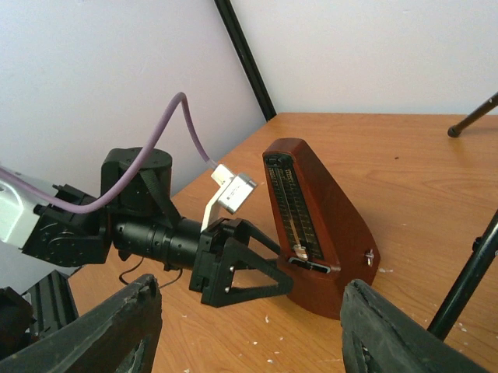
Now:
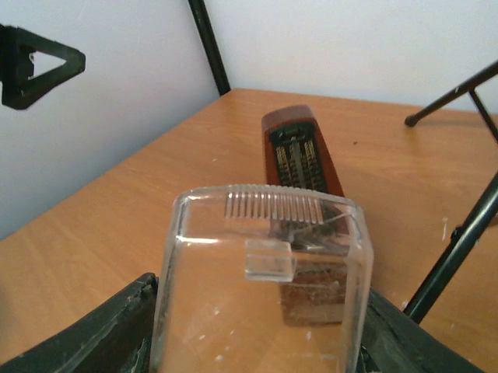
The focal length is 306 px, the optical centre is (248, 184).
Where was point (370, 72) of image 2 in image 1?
[409, 86]
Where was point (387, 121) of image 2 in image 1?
[429, 133]
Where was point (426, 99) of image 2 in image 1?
[471, 107]
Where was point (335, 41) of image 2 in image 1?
[371, 61]
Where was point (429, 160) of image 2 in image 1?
[474, 170]
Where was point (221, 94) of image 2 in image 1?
[267, 119]
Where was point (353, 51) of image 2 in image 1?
[389, 69]
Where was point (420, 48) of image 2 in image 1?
[458, 58]
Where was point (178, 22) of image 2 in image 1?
[224, 60]
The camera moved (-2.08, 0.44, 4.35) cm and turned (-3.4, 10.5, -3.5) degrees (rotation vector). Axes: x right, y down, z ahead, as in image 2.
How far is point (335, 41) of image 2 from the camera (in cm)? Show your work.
Match in image 1: (371, 61)
Lens distortion: small
Without the rotation = (371, 61) rotated by (3.4, -10.5, 3.5) degrees = (319, 53)
Disparity in x = 319 − 335 = -16 px
Pixels from centre = 319 − 248 = 71 px
Depth = (focal length × move right − pixels from centre × move ahead) ÷ disparity = (306 × (-2.08) − 71 × 4.35) ÷ (-16) = (-636.48 − 308.85) ÷ (-16) = -945.33 ÷ (-16) = 59.1 cm
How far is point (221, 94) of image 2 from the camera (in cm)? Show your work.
Match in image 1: (267, 119)
Lens distortion: small
Without the rotation = (267, 119) rotated by (3.4, -10.5, 3.5) degrees = (215, 99)
Disparity in x = 215 − 221 = -6 px, too small to triangulate
Depth by eye ≈ 92.5 cm
